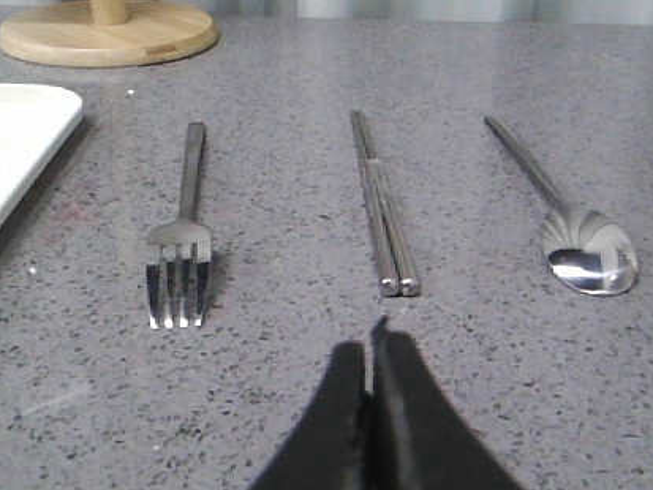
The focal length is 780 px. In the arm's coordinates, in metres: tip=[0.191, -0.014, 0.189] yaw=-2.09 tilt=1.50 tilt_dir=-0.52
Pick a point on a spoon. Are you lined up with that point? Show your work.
Spoon: at (566, 215)
Going straight down, the gripper lands: below the picture
Error right in the picture: about 0.085 m
Error up in the picture: about 0.210 m
Picture right, in the arm's axes = (cos(yaw), sin(yaw)) = (cos(-2.09), sin(-2.09)) = (-0.496, -0.868)
Picture up, in the arm's axes = (-sin(yaw), cos(yaw)) = (0.868, -0.496)
Move = error right * picture right + error up * picture up = 0.085 * (-0.496, -0.868) + 0.210 * (0.868, -0.496) = (0.140, -0.178) m
Goal = tip + move = (0.191, -0.014) + (0.140, -0.178) = (0.331, -0.192) m
Length of the move = sqrt(0.140^2 + (-0.178)^2) = 0.226 m
Lined up (within 0.02 m)? 0.226 >= 0.02, so no
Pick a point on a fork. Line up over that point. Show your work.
Fork: at (185, 231)
Going straight down, the gripper lands: below the picture
Error right in the picture: about -0.073 m
Error up in the picture: about 0.177 m
Picture right, in the arm's axes = (cos(yaw), sin(yaw)) = (cos(-2.09), sin(-2.09)) = (-0.496, -0.868)
Picture up, in the arm's axes = (-sin(yaw), cos(yaw)) = (0.868, -0.496)
Move = error right * picture right + error up * picture up = -0.073 * (-0.496, -0.868) + 0.177 * (0.868, -0.496) = (0.190, -0.024) m
Goal = tip + move = (0.191, -0.014) + (0.190, -0.024) = (0.381, -0.038) m
Length of the move = sqrt(0.190^2 + (-0.024)^2) = 0.192 m
Already lined up (within 0.02 m)? 0.192 >= 0.02, so no
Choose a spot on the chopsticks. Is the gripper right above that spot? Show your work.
Chopsticks: at (383, 206)
Going straight down, the gripper lands: below the picture
Error right in the picture: about 0.006 m
Error up in the picture: about 0.221 m
Picture right, in the arm's axes = (cos(yaw), sin(yaw)) = (cos(-2.09), sin(-2.09)) = (-0.496, -0.868)
Picture up, in the arm's axes = (-sin(yaw), cos(yaw)) = (0.868, -0.496)
Move = error right * picture right + error up * picture up = 0.006 * (-0.496, -0.868) + 0.221 * (0.868, -0.496) = (0.189, -0.115) m
Goal = tip + move = (0.191, -0.014) + (0.189, -0.115) = (0.380, -0.129) m
Length of the move = sqrt(0.189^2 + (-0.115)^2) = 0.221 m
Lined up (within 0.02 m)? 0.221 >= 0.02, so no
